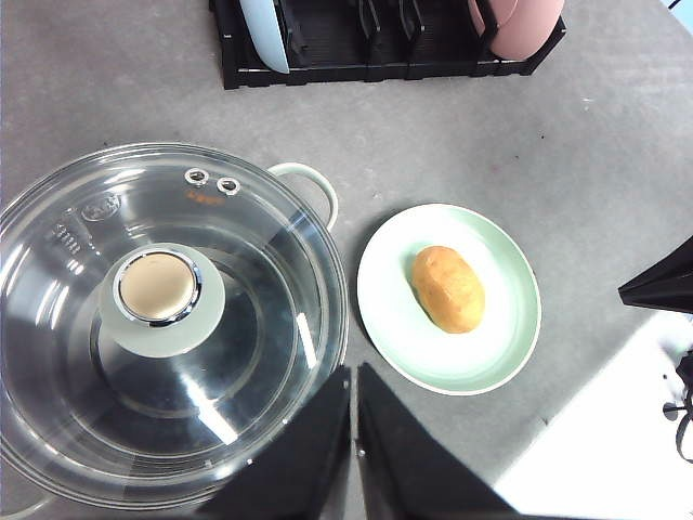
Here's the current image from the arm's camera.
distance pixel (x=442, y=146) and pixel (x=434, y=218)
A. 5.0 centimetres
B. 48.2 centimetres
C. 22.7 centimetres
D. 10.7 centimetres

D

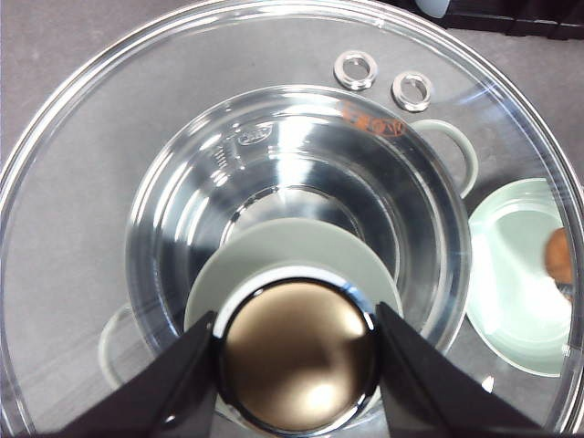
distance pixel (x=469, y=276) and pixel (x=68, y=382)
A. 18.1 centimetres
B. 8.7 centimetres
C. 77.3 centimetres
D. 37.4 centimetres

D

